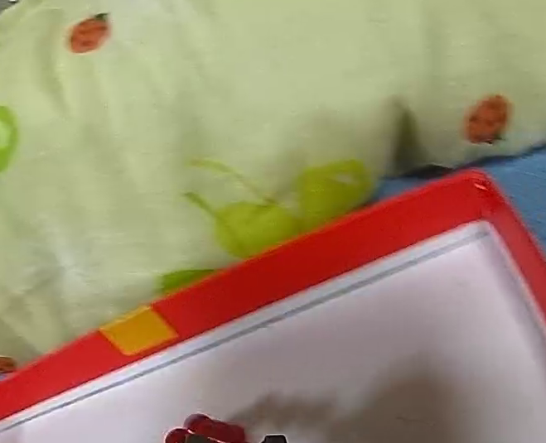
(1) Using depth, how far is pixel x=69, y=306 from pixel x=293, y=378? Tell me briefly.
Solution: Around 0.116 m.
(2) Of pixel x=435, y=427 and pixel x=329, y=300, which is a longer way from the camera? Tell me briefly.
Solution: Farther: pixel x=329, y=300
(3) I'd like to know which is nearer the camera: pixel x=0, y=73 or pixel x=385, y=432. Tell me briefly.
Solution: Going with pixel x=385, y=432.
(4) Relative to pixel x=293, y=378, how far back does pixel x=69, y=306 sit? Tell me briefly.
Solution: Roughly 0.056 m.
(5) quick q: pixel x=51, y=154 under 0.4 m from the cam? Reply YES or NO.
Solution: YES
